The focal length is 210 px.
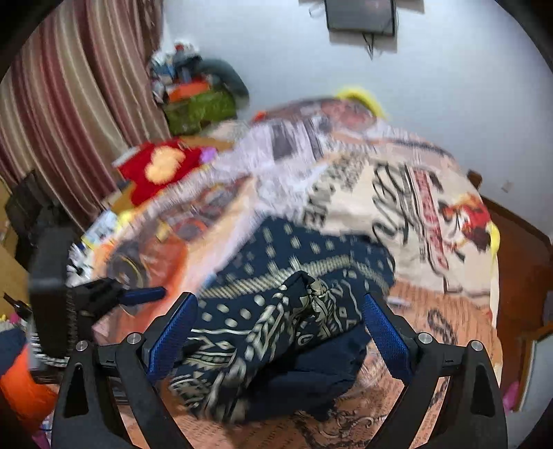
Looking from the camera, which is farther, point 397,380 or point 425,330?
point 425,330

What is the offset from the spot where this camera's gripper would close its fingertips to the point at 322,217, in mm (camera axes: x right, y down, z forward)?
(78, -64, 243)

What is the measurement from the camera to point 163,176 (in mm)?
585

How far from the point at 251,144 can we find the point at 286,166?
15.7cm

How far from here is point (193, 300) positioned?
4.05 inches

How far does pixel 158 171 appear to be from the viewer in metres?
0.582

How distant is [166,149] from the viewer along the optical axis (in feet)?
2.029

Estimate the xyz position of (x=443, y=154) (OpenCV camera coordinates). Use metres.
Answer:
(0.504, -0.241, 0.470)

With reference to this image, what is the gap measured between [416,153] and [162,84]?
1.895m

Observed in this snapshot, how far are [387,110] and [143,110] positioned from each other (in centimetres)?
185.1

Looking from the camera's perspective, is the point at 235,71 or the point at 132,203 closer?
the point at 132,203

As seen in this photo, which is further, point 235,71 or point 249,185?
point 235,71

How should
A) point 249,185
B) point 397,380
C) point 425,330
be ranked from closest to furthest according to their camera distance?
point 397,380, point 425,330, point 249,185

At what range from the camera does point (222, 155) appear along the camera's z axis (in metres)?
0.601

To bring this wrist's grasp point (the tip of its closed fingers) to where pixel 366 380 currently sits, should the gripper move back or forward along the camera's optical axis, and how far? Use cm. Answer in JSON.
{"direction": "forward", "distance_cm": 6.3}

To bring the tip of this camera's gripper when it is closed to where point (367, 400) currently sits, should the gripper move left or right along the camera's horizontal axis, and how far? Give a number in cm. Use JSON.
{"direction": "right", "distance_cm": 10.2}

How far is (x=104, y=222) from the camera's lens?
72.4 cm

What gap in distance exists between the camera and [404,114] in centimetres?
103.8

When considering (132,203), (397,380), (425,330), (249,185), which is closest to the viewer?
(397,380)

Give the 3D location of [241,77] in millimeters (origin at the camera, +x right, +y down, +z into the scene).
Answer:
(-298, -1259, 1357)

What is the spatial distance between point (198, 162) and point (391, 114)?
122.8cm

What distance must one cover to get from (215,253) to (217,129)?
2.861ft

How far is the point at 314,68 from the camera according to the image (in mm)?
1101

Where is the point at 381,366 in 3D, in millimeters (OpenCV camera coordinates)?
(125, 163, 200)

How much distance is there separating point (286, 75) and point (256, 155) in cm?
111.7

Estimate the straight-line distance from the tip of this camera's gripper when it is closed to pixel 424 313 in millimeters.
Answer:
237

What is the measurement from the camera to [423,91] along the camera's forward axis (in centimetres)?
84.8
